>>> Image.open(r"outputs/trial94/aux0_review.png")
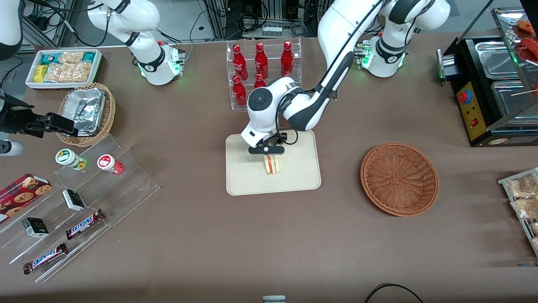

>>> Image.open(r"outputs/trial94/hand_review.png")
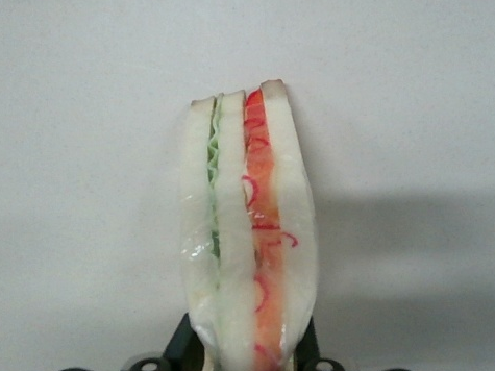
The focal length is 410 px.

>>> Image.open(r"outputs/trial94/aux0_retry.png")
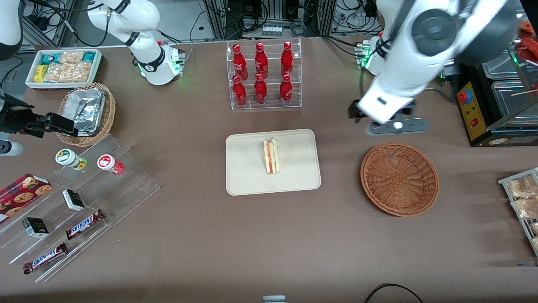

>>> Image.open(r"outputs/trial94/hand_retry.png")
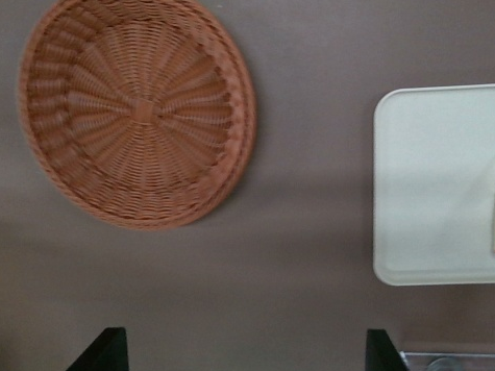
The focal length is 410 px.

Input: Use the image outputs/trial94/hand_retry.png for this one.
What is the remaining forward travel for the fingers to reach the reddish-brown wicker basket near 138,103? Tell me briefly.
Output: About 14.9 inches, forward only.
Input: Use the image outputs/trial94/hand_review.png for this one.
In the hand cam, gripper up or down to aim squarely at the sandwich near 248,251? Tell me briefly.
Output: Up, in the image.
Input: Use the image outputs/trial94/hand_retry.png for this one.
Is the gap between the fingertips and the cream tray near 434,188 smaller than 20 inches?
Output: yes
